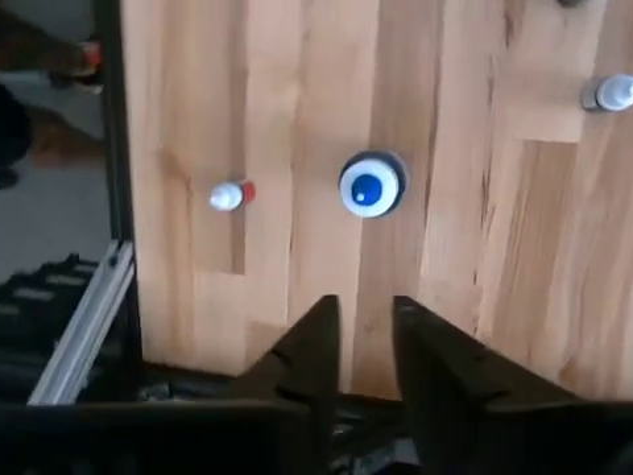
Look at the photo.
Query: the surface at (278, 141) further than 76 centimeters from cam
[A] No [B] Yes
Result: A
Query: the surface at (150, 73) further than 20 centimeters from cam
[A] Yes [B] No
Result: A
Query: the surface at (150, 40) further than 20 centimeters from cam
[A] No [B] Yes
Result: B
Query: the surface at (102, 289) further than 81 centimeters from cam
[A] No [B] Yes
Result: A
Query: the surface at (529, 455) further than 6 centimeters from cam
[A] Yes [B] No
Result: B
